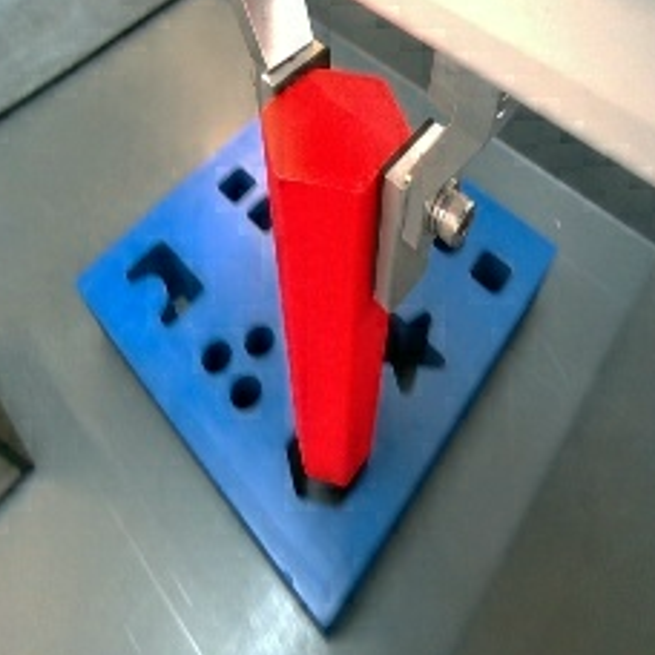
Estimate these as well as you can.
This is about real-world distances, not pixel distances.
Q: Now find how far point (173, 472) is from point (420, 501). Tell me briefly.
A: They're about 16.0 cm apart.
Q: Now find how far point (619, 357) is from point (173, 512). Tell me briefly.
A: They're about 31.0 cm apart.
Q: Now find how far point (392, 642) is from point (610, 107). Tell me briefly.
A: They're about 23.8 cm apart.
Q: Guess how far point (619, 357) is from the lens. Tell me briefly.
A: 31.1 cm or so.
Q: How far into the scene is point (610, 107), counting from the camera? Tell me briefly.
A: Depth: 6.9 cm.
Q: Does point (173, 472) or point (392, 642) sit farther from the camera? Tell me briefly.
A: Point (173, 472) lies farther out.
